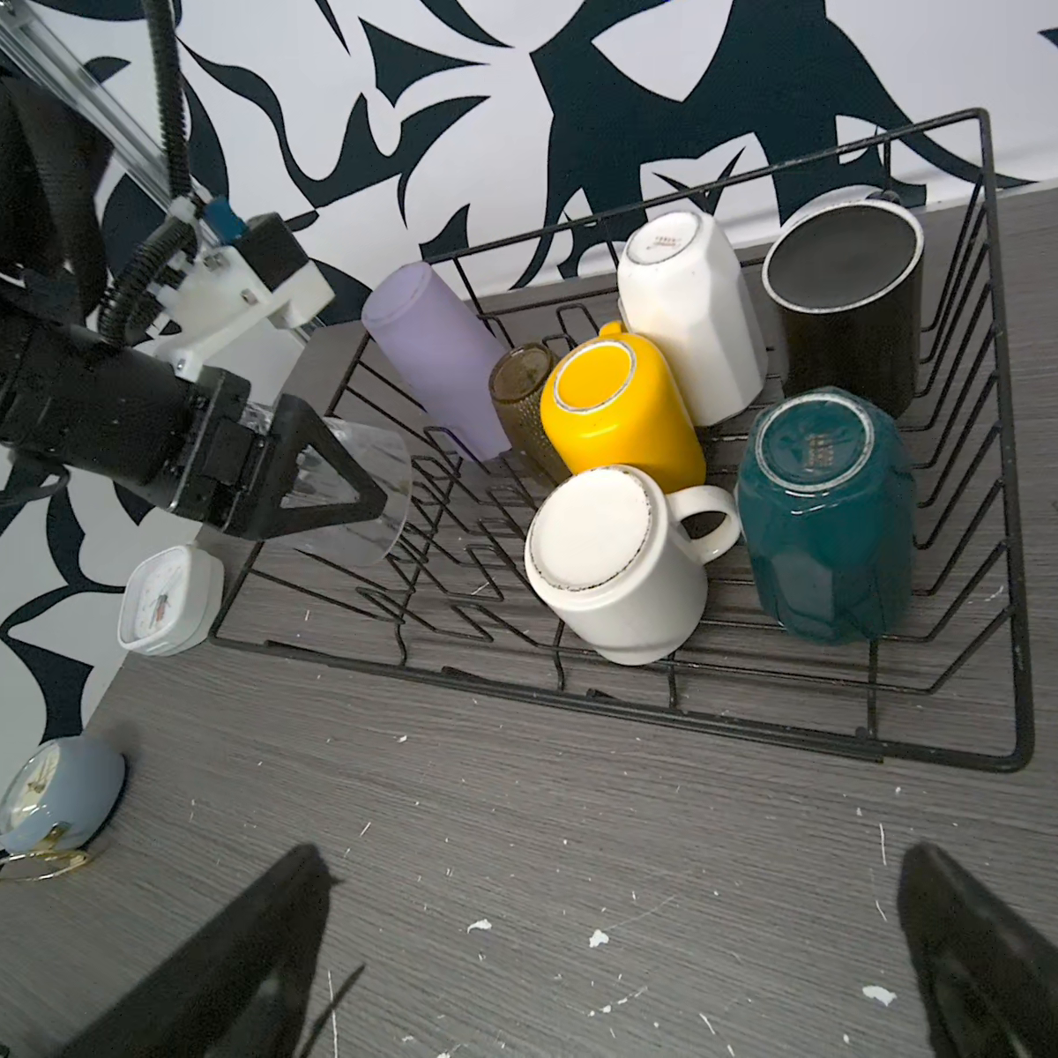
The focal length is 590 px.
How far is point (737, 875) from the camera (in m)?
0.304
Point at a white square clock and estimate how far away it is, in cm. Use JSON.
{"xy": [166, 600], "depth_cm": 57.2}
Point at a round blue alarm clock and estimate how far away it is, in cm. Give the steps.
Location: (55, 796)
Edge pixels: (5, 791), (92, 835)
Apparent size = √((92 − 5)² + (835 − 791)²) = 97 px
Real size ≈ 8.3 cm
Depth = focal length × real size / apparent size = 590 × 8.3 / 97 = 50.5 cm
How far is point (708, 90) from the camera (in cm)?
48.1
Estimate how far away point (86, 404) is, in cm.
25.0
